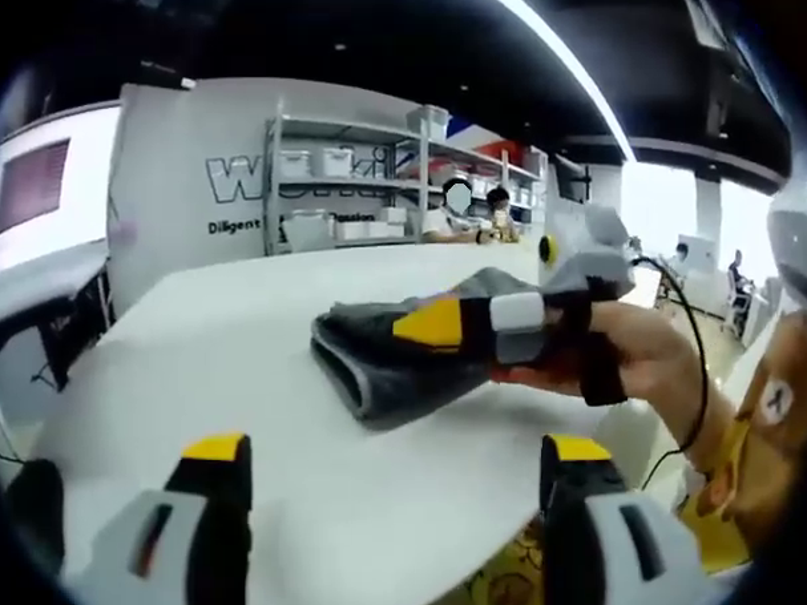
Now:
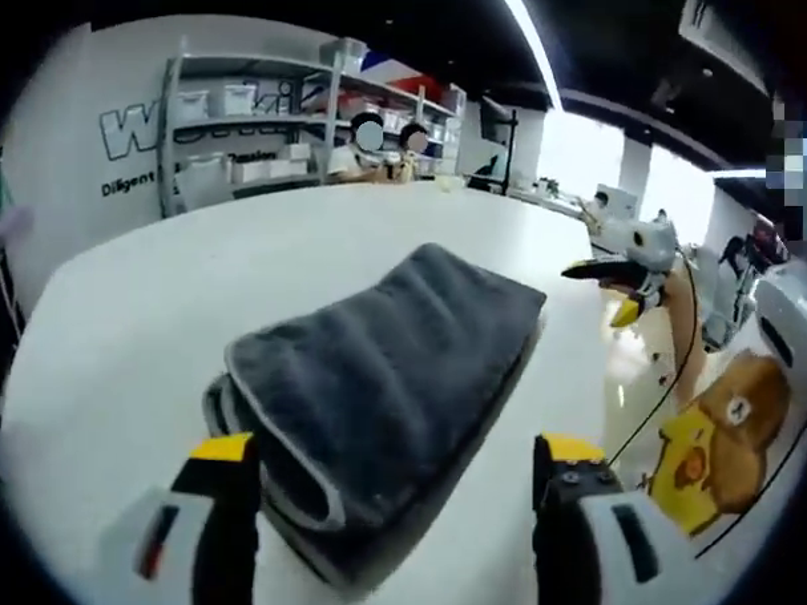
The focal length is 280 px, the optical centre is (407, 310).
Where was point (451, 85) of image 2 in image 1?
[531, 148]
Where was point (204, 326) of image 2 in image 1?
[315, 308]
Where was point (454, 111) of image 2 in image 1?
[537, 174]
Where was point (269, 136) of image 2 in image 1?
[367, 199]
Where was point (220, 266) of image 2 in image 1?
[329, 283]
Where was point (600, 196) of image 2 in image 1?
[680, 247]
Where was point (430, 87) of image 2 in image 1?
[512, 151]
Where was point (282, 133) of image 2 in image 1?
[380, 197]
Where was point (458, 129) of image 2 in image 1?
[543, 193]
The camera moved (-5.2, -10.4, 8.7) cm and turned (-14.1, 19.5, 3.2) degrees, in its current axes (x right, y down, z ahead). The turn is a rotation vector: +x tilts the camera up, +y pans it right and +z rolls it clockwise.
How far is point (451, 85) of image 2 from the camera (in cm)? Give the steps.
Same point in image 1: (531, 148)
Lens distortion: too large to triangulate
Depth ≈ 392.4 cm
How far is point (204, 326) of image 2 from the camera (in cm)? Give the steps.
Same point in image 1: (315, 308)
Lens distortion: too large to triangulate
Depth ≈ 25.1 cm
